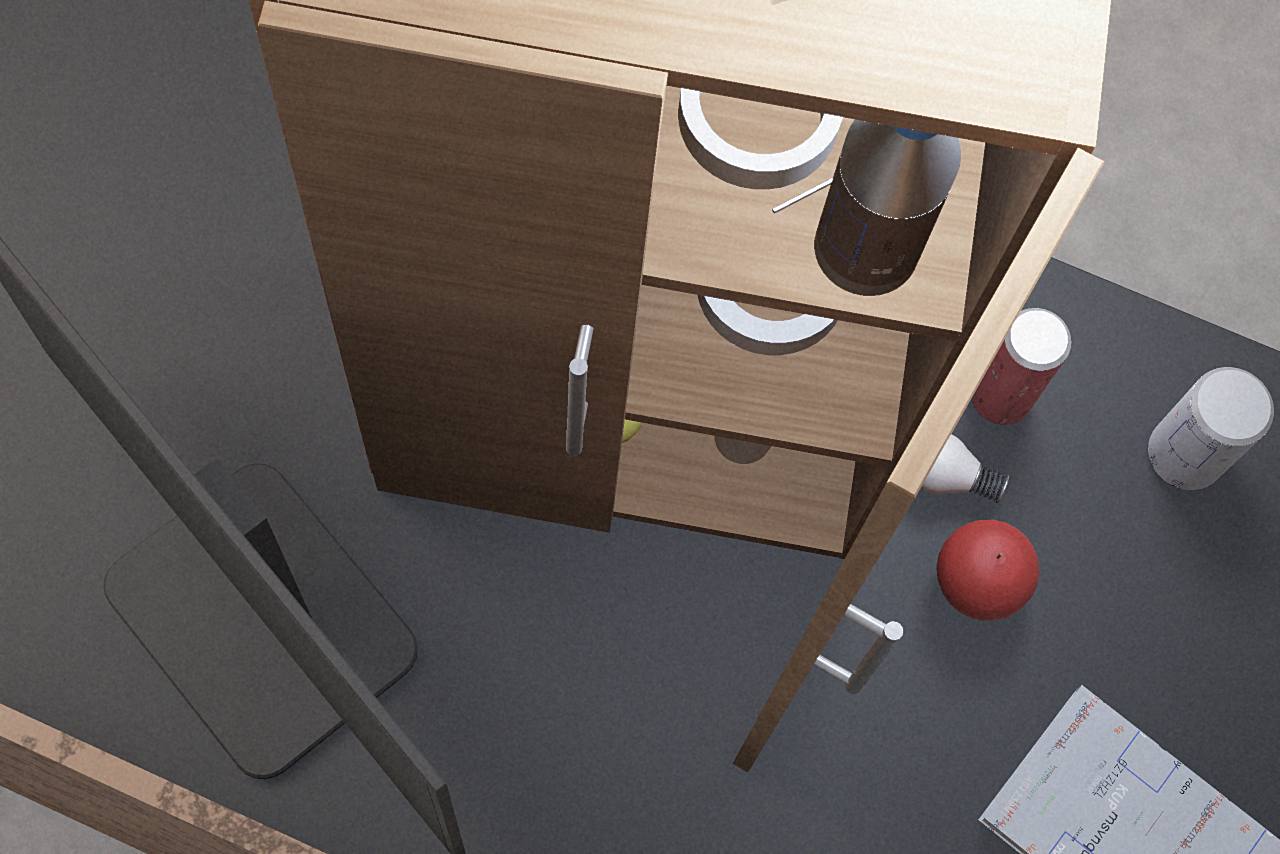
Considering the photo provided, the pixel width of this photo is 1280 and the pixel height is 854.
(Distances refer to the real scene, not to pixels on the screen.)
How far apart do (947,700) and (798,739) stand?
125mm

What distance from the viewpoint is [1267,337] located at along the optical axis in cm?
249.9

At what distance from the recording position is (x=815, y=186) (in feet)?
3.775

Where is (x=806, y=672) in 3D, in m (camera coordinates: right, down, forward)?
(0.102, 0.150, 1.173)

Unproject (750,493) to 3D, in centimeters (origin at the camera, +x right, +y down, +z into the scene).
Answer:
(9.1, 5.5, 157.7)

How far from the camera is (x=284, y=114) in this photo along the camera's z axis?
983 millimetres

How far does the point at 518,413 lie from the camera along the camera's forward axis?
4.402ft

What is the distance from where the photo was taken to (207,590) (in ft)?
5.024

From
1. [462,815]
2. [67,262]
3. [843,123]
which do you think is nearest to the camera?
[843,123]

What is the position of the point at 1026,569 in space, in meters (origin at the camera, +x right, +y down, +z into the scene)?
(0.304, 0.112, 1.510)

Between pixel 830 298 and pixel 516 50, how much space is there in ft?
0.975

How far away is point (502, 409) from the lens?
1.340 m

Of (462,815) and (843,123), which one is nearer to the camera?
(843,123)

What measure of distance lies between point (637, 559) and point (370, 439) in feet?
0.829

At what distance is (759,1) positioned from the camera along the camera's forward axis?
92.1 cm

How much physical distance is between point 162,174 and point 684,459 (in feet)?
1.703

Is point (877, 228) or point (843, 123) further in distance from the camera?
point (843, 123)

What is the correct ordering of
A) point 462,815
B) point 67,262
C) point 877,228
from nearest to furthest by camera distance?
point 877,228, point 462,815, point 67,262

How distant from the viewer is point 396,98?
946 mm

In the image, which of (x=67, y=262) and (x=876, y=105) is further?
(x=67, y=262)

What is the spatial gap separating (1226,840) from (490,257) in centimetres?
79.1

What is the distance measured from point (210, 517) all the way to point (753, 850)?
554mm

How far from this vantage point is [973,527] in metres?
1.527
